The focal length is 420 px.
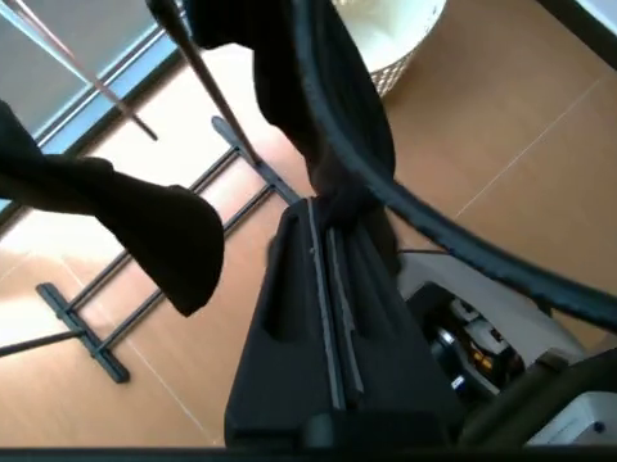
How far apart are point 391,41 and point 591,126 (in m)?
0.641

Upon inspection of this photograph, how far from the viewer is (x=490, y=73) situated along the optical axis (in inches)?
51.41

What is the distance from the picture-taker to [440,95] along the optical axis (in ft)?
4.280

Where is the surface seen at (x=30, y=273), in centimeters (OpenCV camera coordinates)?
(-88.1, 13.7, 127.8)

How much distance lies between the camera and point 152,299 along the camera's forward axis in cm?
126.2

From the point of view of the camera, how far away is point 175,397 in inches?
48.63

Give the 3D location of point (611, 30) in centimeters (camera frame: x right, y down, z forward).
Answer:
(84.5, -56.3, 121.4)

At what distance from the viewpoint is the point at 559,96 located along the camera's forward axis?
1.288m

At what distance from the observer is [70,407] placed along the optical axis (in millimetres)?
1242

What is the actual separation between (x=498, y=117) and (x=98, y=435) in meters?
1.543

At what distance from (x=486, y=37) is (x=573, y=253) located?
0.699m

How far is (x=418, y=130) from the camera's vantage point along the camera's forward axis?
4.245 ft

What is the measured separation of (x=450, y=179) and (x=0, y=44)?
1241mm

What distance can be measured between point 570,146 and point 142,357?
1423 millimetres

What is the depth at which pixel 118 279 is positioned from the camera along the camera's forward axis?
1.274 meters

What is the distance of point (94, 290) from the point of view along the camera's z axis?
127.0 centimetres

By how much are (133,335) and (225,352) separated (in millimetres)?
293

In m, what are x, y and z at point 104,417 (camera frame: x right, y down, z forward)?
(-0.619, 0.569, 1.236)
